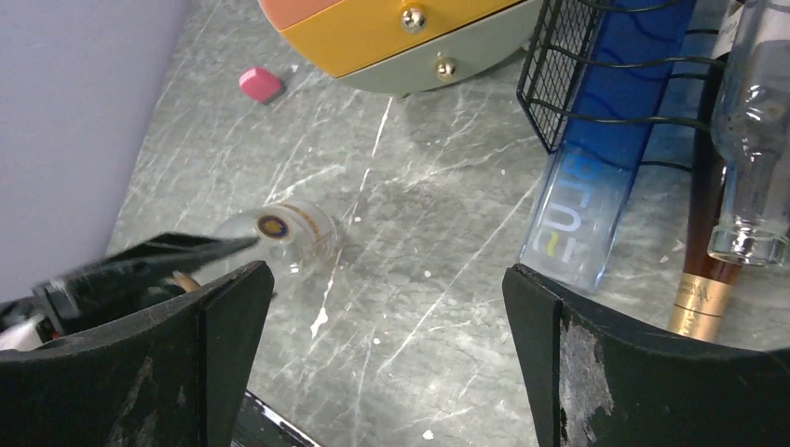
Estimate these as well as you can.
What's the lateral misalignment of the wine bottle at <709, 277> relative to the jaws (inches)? right by 8.6
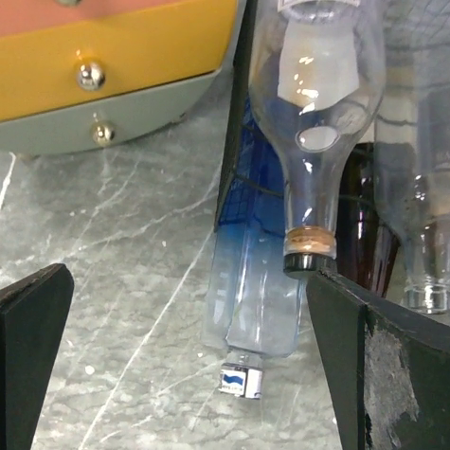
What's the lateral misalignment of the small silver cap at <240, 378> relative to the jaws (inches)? right by 1.3
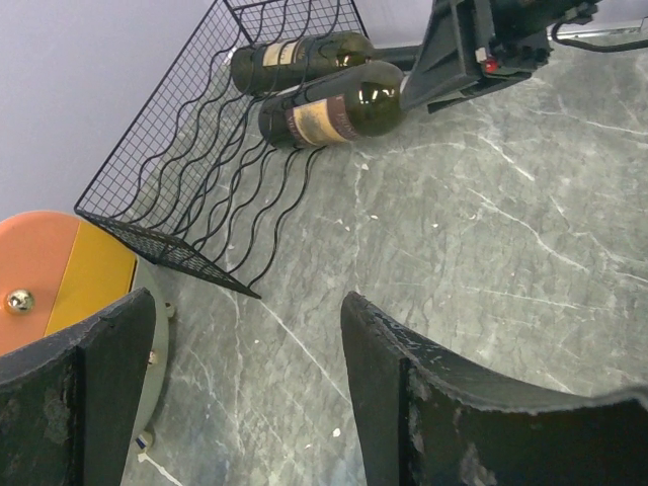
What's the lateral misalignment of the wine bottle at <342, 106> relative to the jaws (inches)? right by 3.3
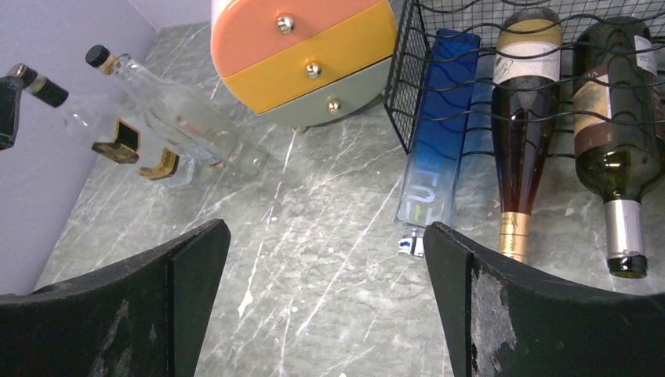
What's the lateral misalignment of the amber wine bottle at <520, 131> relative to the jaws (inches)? right by 8.4
